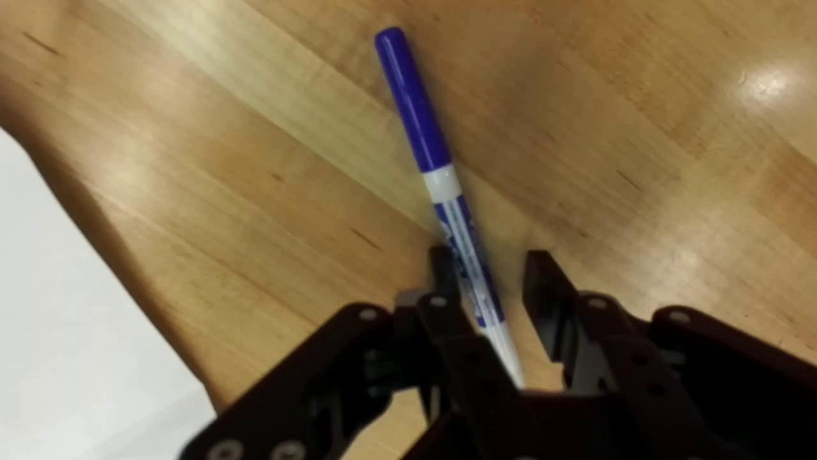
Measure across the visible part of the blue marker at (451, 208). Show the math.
True size ≈ 1.1 cm
Edges: (437, 214), (466, 203)
Apparent size = √((466 - 437)² + (214 - 203)²) = 31 px
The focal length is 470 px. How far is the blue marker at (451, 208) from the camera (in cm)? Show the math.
Distance = focal length × true size / apparent size = 470 × 1.1 / 31 = 16.7 cm
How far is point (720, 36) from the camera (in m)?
0.17
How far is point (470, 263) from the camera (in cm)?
16.3
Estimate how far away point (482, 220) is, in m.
0.17
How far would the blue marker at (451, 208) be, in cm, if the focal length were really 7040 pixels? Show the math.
Distance = focal length × true size / apparent size = 7040 × 1.1 / 31 = 249.8 cm
